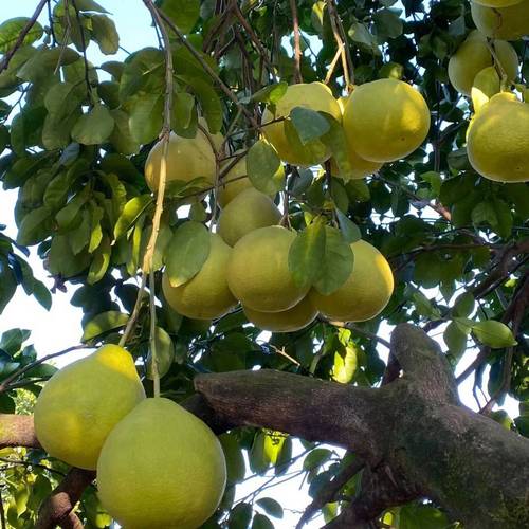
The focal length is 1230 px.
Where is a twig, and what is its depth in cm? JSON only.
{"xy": [207, 68], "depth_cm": 193.8}
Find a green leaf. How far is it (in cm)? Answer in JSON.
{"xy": [307, 254], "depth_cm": 179.3}
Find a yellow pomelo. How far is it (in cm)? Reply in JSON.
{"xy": [87, 404], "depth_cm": 165.3}
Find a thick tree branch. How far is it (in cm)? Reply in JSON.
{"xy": [296, 407], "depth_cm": 196.2}
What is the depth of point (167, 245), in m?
1.922
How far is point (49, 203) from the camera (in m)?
2.445
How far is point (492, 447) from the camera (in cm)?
169.4
